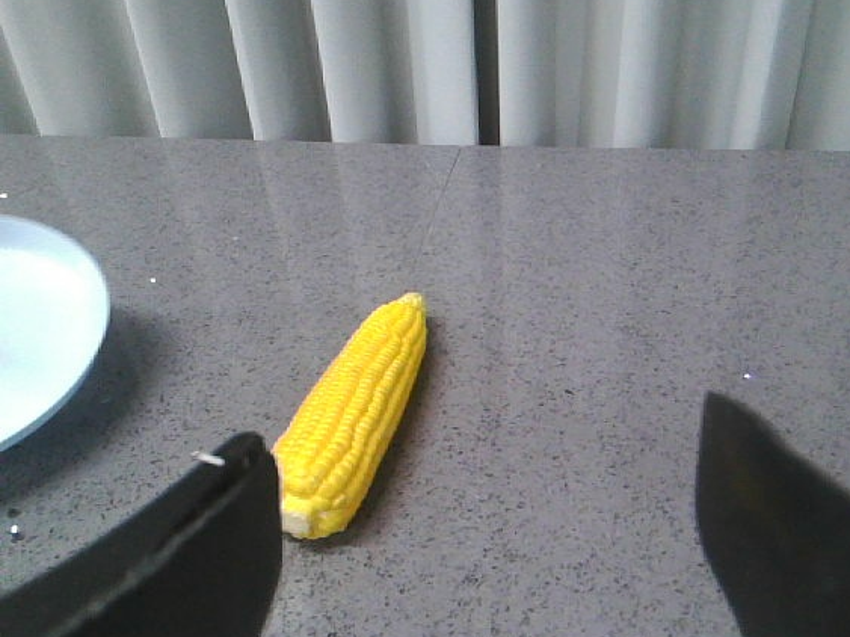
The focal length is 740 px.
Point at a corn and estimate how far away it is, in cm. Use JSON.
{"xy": [329, 452], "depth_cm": 34.2}
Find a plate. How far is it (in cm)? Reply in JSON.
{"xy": [55, 301], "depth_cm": 45.4}
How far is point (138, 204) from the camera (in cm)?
66.8
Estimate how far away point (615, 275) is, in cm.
54.3
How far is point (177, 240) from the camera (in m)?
0.610
